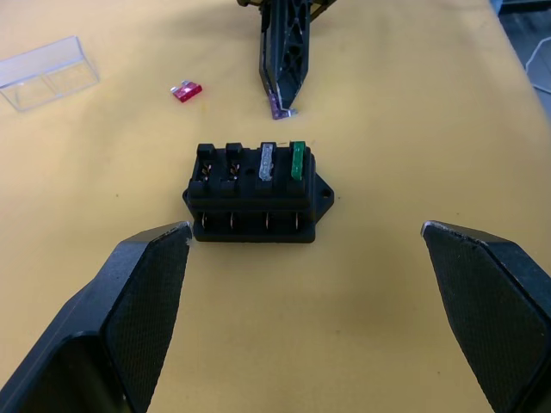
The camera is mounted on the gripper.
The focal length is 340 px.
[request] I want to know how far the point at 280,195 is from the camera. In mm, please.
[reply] 156 mm.
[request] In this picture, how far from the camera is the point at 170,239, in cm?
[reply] 8.6 cm.
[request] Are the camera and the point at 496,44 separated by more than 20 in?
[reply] Nope.
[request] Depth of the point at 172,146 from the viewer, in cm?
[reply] 21.8 cm.
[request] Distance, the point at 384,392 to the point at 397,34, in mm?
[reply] 244 mm.
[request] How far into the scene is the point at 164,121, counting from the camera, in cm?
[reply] 23.2 cm.
